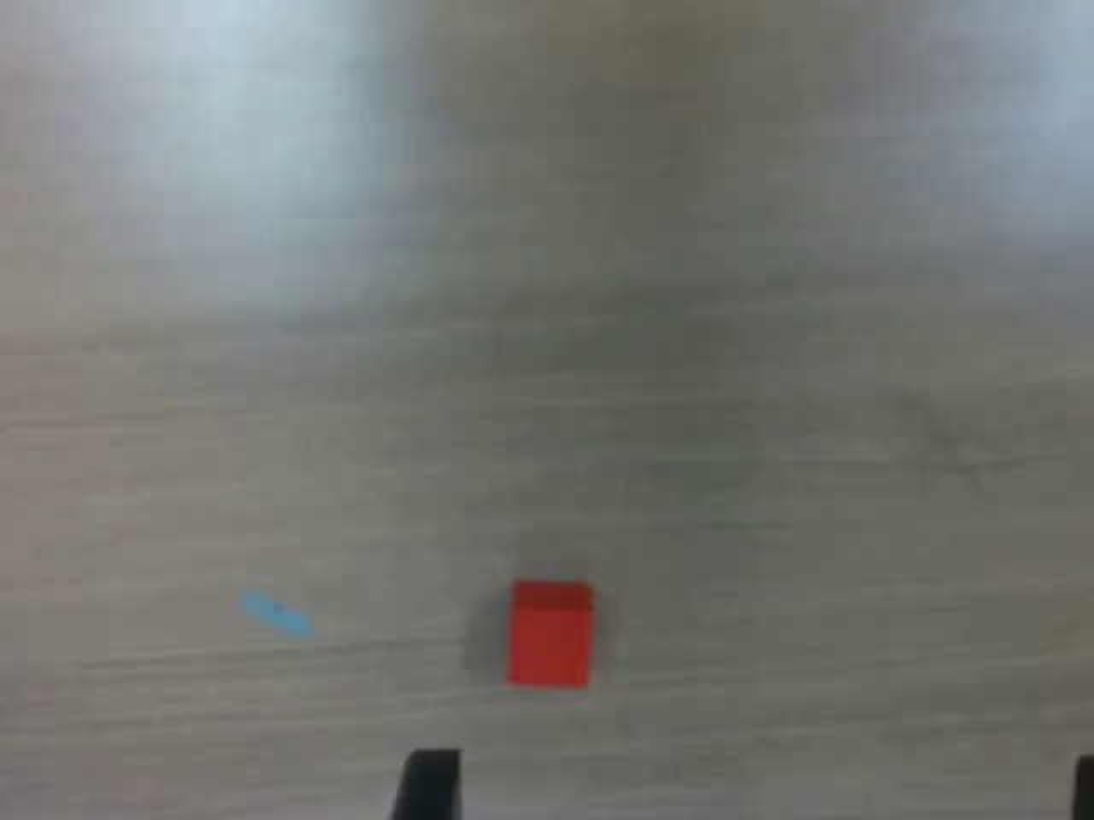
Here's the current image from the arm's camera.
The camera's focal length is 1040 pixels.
Find the depth of the red cube at (552, 632). Use mm. Tell me briefly.
Around 318 mm.
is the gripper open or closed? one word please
open
What would you say the width of the red cube at (552, 632) is (mm)? Tell me briefly.
Probably around 25 mm.
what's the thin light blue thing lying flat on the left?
a small strip, maybe tape or paper
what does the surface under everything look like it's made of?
it looks like wood or a wood-effect laminate with a greyish grain.
